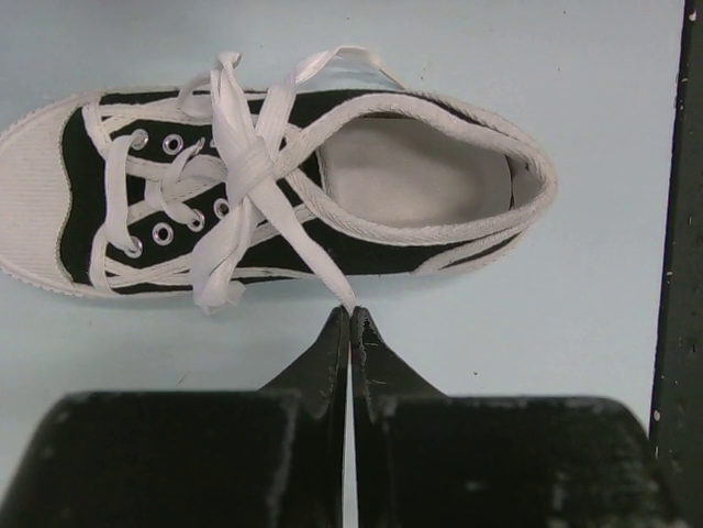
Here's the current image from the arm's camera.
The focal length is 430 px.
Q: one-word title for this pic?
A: Sneaker
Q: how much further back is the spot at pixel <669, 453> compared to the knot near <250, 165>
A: The spot at pixel <669, 453> is farther by 10.9 centimetres.
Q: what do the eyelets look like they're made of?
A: They look like shiny silver metal.
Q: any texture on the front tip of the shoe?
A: Yes, the white toe cap has fine ridged lines on it.
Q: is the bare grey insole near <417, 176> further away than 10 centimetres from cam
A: yes
